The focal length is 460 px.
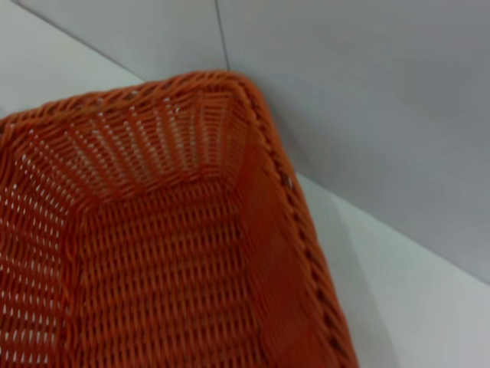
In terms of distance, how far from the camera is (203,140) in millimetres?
378

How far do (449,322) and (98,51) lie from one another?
0.45 m

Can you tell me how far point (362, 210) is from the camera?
36.9cm

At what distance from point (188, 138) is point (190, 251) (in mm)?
90

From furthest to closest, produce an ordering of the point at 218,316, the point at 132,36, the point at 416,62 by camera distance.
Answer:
the point at 132,36
the point at 218,316
the point at 416,62

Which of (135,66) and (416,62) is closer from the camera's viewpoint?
(416,62)

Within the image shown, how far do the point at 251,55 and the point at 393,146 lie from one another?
123 mm

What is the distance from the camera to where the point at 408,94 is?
256 mm

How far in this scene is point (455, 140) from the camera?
0.836 feet

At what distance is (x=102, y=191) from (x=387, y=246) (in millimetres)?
235

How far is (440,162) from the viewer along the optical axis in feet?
0.90

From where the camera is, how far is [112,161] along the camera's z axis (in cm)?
37.6

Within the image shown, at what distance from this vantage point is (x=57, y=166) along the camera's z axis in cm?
36.7

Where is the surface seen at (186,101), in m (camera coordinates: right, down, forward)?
(-0.048, -0.063, 0.347)

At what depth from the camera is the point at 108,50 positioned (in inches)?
20.05

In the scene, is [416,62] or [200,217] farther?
[200,217]

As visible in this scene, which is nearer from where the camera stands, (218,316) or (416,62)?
(416,62)

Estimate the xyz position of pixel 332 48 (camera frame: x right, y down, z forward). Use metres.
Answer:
(0.049, -0.081, 0.277)

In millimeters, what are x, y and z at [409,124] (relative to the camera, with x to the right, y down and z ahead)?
(92, -36, 271)

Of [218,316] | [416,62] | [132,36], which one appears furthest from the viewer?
[132,36]

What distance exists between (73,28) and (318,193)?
354mm

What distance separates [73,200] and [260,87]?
18.1 cm

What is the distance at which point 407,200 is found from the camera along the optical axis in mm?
322
